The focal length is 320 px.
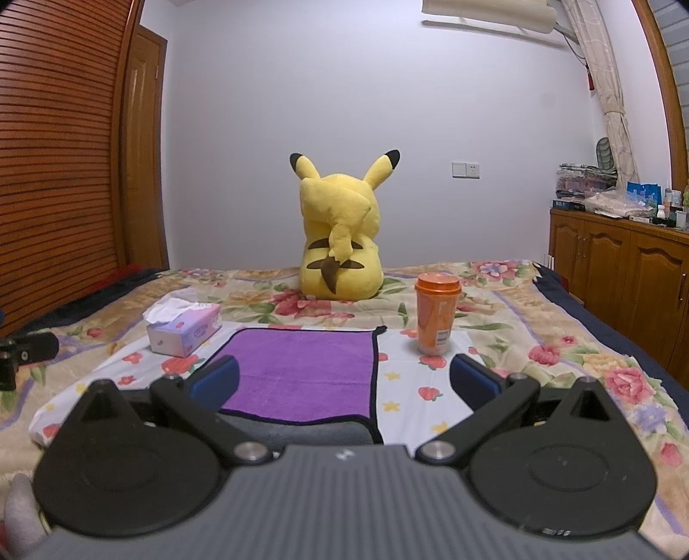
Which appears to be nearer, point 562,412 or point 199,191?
point 562,412

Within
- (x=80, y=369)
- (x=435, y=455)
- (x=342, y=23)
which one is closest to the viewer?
(x=435, y=455)

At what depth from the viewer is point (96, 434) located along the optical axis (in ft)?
0.158

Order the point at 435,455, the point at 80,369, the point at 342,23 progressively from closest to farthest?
the point at 435,455 → the point at 80,369 → the point at 342,23

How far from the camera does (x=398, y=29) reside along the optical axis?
4.963 ft

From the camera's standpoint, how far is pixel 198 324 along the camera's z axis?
0.570 m

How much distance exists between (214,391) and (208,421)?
0.143ft

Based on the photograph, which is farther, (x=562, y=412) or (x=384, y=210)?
(x=384, y=210)

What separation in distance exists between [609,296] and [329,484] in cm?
166.8

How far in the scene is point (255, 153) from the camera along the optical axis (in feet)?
5.884

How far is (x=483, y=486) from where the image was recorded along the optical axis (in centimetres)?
4.3

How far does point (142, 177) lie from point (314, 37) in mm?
1402

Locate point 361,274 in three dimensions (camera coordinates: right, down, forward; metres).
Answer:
(0.041, -0.019, 0.870)

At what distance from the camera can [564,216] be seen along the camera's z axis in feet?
5.073

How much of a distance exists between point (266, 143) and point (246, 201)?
384 mm

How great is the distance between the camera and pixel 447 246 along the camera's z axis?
6.084 ft

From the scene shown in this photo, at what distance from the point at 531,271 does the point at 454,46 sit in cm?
152.5

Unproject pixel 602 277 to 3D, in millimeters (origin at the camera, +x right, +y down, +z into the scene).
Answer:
(1266, -22, 1195)

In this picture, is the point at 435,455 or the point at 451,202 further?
the point at 451,202

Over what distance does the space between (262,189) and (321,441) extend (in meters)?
1.766

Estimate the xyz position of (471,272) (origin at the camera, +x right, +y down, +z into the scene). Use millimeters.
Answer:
(449, -33, 1078)

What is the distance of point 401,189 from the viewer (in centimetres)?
179.1

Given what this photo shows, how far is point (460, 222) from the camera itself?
1809 millimetres
